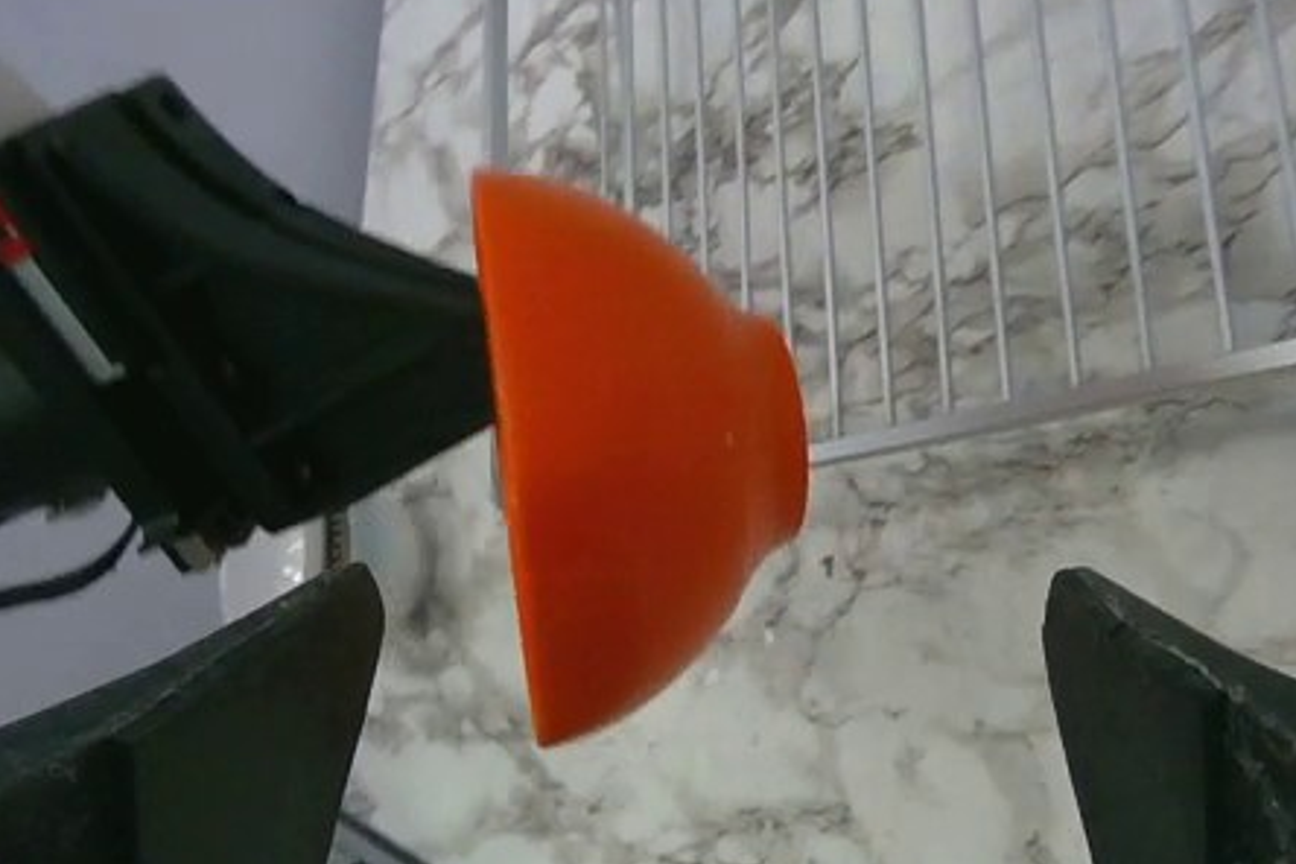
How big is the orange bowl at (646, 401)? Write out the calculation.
Physical size ~ 8.3 cm
Opposite edges: (628, 216), (676, 675)
Size in the image = sqrt((676 - 628)**2 + (675 - 216)**2) = 462 px
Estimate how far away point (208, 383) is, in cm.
24.9
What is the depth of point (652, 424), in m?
0.186
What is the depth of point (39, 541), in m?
0.761
